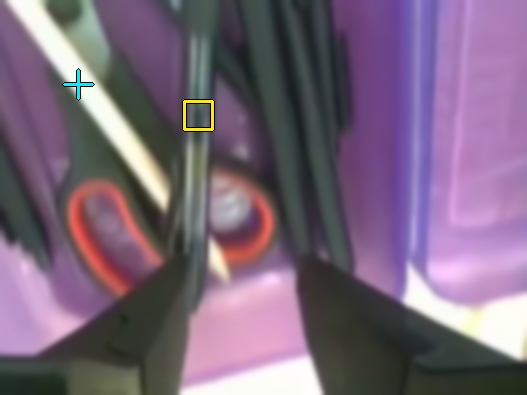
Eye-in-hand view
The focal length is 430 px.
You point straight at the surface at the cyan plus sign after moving 4.7 centimeters to the left and 4.3 centimeters up.
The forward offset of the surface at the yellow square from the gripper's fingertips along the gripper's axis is 2.5 centimeters.
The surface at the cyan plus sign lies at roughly 12.3 centimeters from the camera.
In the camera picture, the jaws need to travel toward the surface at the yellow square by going up.
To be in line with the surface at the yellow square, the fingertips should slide 1.2 centimeters to the left.
